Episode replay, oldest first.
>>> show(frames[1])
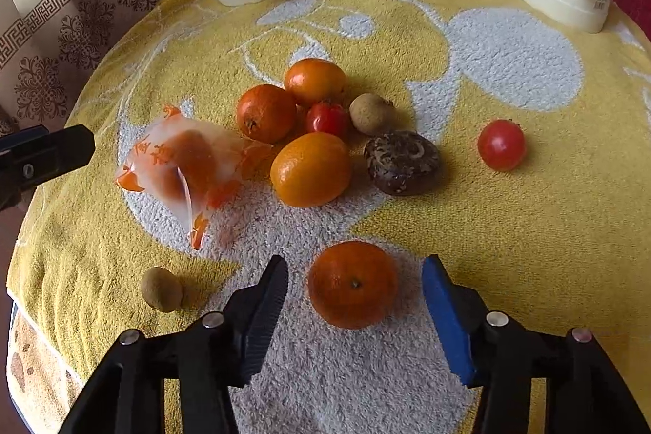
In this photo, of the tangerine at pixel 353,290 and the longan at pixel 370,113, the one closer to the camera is the tangerine.
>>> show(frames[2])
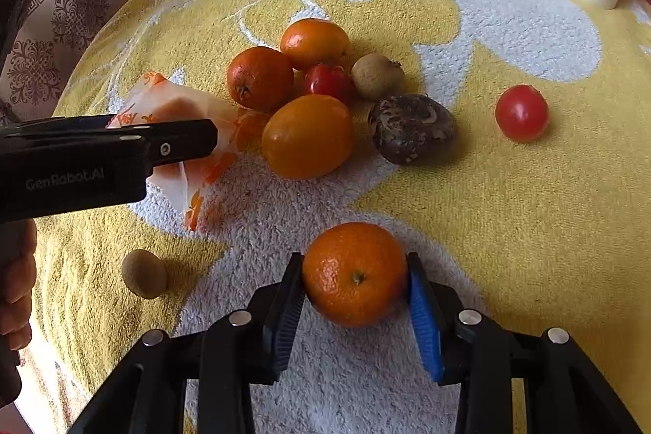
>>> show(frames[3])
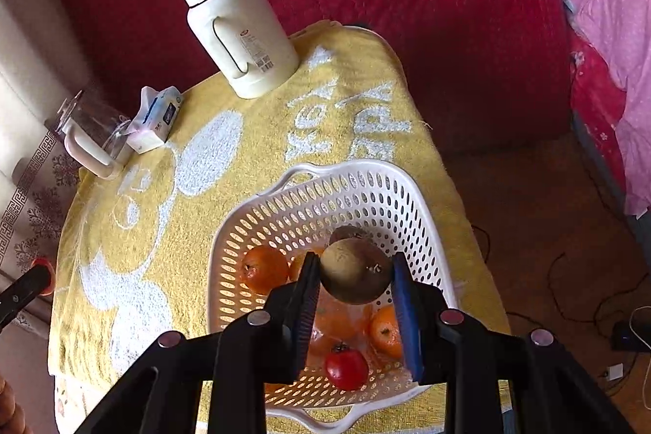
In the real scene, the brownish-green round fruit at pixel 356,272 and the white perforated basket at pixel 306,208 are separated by 0.138 metres, point to point.
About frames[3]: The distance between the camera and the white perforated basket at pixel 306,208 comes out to 0.242 metres.
